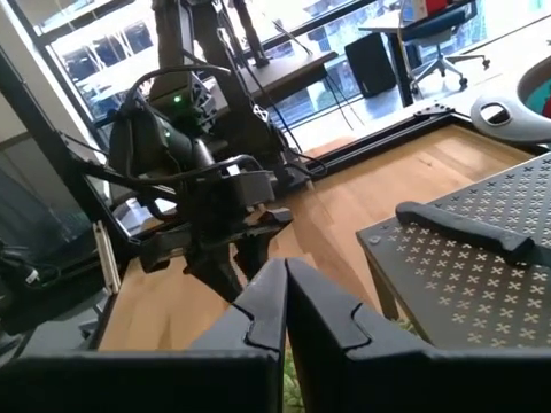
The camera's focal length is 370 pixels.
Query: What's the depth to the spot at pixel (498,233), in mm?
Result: 260 millimetres
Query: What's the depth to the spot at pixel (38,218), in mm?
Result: 1780 millimetres
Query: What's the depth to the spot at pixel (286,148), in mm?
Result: 792 millimetres
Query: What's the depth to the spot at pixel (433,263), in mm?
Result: 275 millimetres
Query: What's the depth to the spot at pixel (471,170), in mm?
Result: 598 millimetres
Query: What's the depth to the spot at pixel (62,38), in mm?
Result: 3170 millimetres
